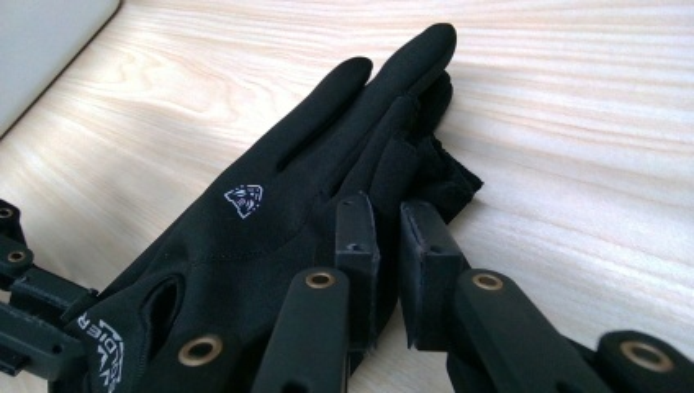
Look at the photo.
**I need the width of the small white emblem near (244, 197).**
11 mm.

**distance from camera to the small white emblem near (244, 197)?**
139 mm.

